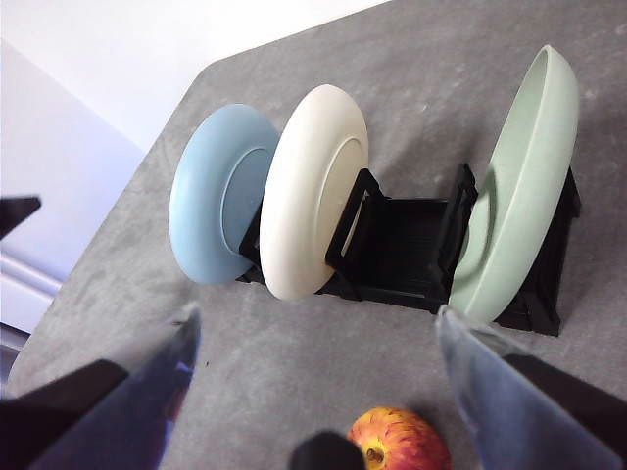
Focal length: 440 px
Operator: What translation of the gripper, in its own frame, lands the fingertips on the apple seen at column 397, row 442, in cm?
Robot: For the jaws to reach the apple seen at column 397, row 442, they need to travel 5.0 centimetres right, 15.8 centimetres down and 10.4 centimetres forward.
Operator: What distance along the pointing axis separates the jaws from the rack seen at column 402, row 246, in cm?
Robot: Along the tool axis, the rack seen at column 402, row 246 sits beyond the tool tip by 29.3 centimetres.
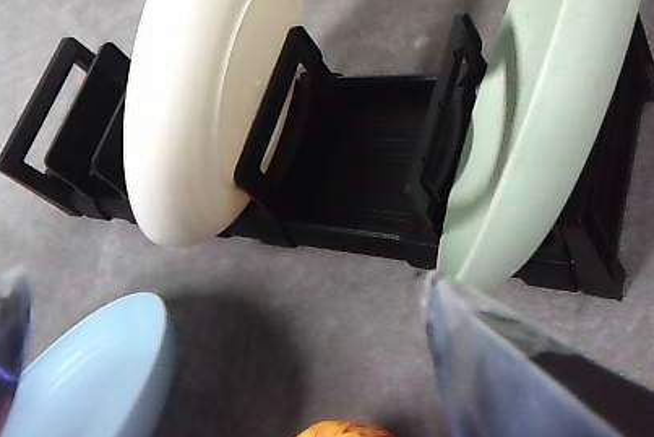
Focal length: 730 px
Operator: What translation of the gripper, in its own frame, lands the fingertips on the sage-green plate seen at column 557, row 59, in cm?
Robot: For the jaws to reach the sage-green plate seen at column 557, row 59, they need to travel 9.5 centimetres right, 2.1 centimetres up and 9.3 centimetres forward.
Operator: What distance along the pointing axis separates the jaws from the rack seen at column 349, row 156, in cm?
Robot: Along the tool axis, the rack seen at column 349, row 156 sits beyond the tool tip by 29.9 centimetres.
